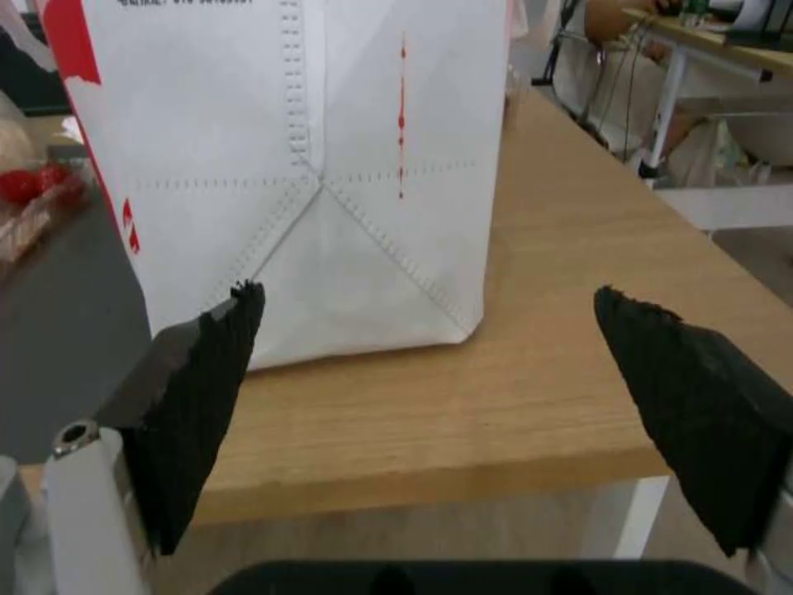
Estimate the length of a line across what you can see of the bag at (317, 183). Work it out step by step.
Real size: about 21.1 cm
Opposite edges: (103, 183), (494, 183)
Size in the image = 494 - 103 = 391 px
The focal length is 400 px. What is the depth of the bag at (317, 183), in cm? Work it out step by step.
Depth = focal length * real size / size in the image = 400 * 21.1 / 391 = 21.6 cm
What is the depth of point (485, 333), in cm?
28.8
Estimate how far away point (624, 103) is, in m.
1.648
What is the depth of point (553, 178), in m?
0.459
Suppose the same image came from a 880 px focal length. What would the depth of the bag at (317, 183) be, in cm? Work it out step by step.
Depth = focal length * real size / size in the image = 880 * 21.1 / 391 = 47.5 cm
